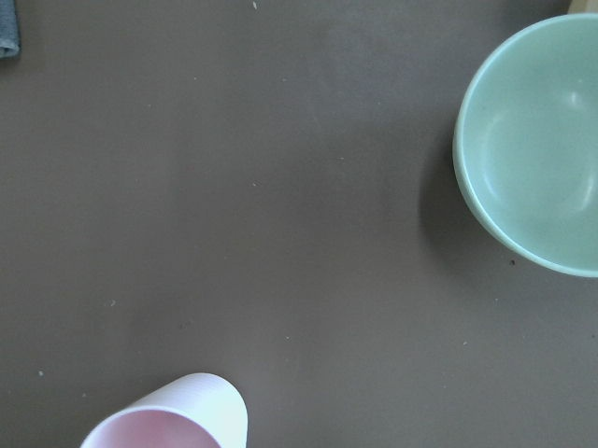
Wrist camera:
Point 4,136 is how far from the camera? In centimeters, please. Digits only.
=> 28.8
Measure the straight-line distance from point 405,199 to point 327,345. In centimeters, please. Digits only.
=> 10.5
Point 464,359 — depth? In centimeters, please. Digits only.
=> 26.7
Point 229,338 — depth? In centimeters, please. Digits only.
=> 27.5
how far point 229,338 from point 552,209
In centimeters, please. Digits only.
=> 21.6
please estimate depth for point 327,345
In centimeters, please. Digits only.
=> 27.1
